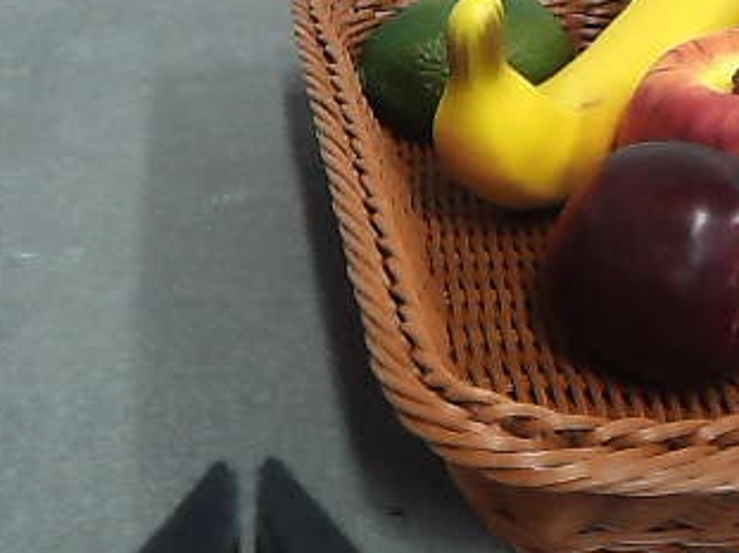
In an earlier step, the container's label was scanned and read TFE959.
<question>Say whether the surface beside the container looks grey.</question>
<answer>Yes, the surface looks grey.</answer>
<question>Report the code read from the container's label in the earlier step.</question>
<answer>TFE959</answer>
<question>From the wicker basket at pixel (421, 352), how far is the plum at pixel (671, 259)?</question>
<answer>8.8 cm</answer>
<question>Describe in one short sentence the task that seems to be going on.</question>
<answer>The gripper seems to be working near a basket of fruit, perhaps to pick or place a piece.</answer>
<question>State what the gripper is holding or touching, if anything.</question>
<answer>Nothing visible</answer>
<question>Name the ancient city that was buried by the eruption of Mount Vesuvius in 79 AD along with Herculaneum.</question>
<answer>Pompeii</answer>
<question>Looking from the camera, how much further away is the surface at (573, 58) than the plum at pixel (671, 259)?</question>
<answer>13.9 cm</answer>
